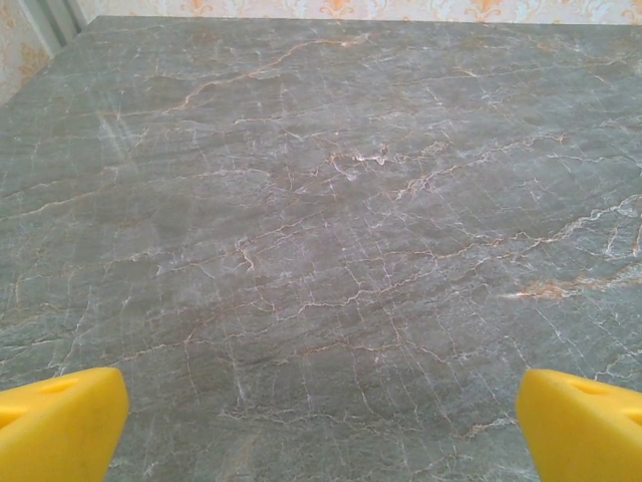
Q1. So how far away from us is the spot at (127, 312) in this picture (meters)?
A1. 0.192 meters

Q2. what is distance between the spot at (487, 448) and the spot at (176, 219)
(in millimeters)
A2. 192 millimeters

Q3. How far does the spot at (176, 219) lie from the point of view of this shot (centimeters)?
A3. 23.1 centimeters

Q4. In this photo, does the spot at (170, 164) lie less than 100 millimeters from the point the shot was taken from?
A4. no

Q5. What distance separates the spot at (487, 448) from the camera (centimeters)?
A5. 15.1 centimeters

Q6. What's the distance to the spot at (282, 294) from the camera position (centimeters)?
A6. 19.7 centimeters

